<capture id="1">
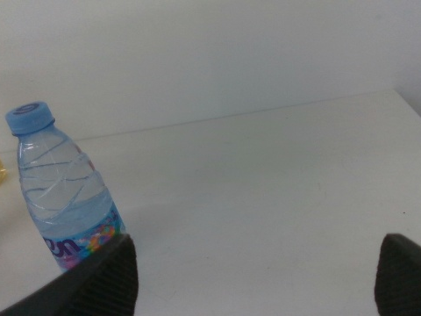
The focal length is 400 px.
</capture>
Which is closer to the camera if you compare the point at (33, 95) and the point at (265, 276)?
the point at (265, 276)
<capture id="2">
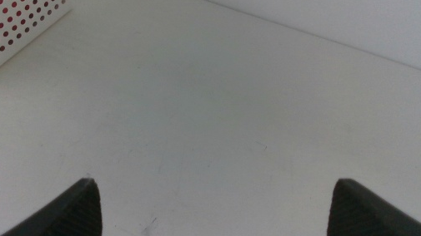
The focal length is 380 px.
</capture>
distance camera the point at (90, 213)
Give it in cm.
roughly 10.8 cm
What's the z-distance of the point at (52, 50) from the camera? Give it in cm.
roughly 55.9 cm
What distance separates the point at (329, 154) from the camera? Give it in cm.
roughly 46.6 cm
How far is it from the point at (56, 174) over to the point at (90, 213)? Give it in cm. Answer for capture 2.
roughly 36.5 cm
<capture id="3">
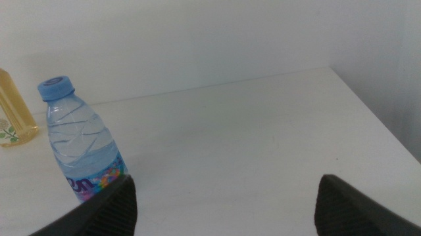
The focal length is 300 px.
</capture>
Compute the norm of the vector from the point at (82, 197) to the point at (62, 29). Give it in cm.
roughly 38.4 cm
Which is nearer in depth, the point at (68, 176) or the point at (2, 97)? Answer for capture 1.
the point at (68, 176)
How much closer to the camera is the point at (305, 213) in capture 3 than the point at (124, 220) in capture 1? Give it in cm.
13.5 cm
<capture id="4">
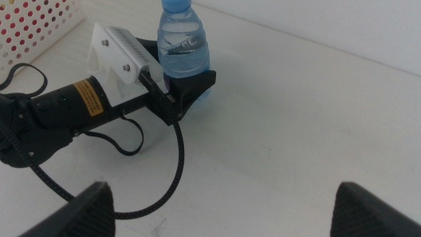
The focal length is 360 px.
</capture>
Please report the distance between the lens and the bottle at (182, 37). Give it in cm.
roughly 40.5 cm
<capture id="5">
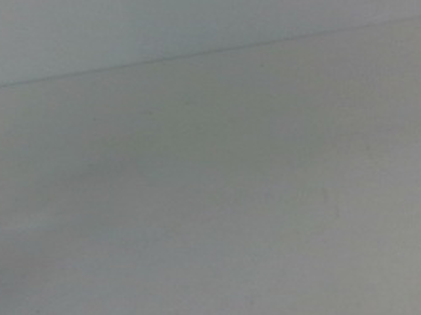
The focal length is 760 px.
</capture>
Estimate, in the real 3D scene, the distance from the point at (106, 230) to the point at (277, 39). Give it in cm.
roughly 27.7 cm
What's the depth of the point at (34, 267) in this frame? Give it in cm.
roughly 42.1 cm
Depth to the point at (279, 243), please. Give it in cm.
roughly 41.5 cm
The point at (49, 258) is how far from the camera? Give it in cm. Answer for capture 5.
roughly 42.7 cm
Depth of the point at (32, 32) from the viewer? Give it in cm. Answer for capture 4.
roughly 53.4 cm
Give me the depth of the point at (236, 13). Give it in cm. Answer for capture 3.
roughly 57.3 cm
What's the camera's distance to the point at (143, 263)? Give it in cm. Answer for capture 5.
roughly 41.3 cm
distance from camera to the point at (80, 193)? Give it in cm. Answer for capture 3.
roughly 34.9 cm
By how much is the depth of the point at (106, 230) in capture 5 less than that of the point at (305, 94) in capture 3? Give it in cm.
10.4 cm
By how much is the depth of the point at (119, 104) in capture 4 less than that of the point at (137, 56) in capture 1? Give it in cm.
22.5 cm
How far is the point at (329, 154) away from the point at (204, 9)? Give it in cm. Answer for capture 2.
roughly 31.5 cm
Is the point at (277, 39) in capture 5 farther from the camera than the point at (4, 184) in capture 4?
yep
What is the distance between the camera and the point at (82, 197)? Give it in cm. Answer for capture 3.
roughly 35.4 cm
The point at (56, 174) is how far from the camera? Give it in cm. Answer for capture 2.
roughly 43.9 cm
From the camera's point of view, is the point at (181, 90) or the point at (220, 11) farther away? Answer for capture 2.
the point at (220, 11)
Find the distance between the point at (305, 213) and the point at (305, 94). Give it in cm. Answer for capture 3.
roughly 28.6 cm
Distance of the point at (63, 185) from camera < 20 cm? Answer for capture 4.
nope
